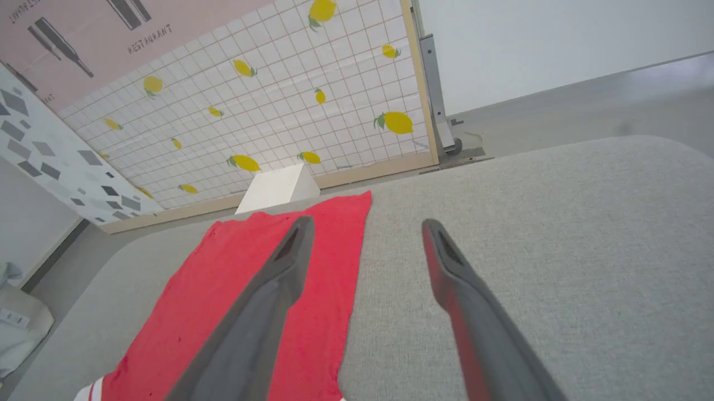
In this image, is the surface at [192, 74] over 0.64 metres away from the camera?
Yes.

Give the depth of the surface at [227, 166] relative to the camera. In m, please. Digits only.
1.058

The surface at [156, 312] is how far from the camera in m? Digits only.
0.393

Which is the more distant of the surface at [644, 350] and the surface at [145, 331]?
surface at [145, 331]

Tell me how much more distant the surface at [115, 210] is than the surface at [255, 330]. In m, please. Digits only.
1.257

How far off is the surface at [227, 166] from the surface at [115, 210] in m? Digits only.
0.763

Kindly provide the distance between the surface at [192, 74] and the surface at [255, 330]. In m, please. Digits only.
0.973

